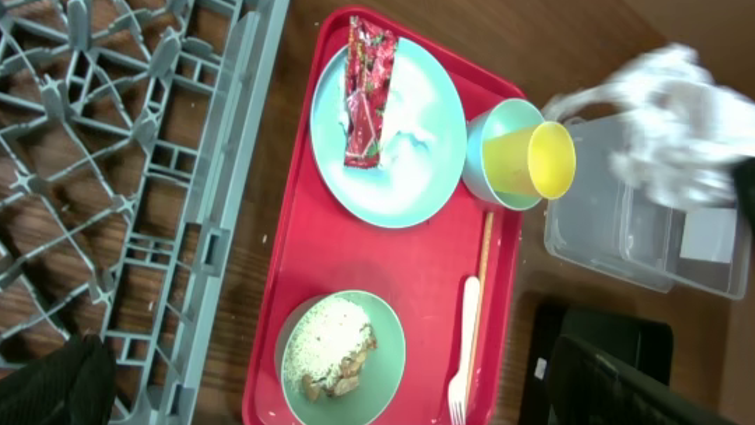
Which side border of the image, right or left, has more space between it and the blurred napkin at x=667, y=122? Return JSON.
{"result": "left"}
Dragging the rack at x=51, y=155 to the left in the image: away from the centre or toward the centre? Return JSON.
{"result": "away from the centre"}
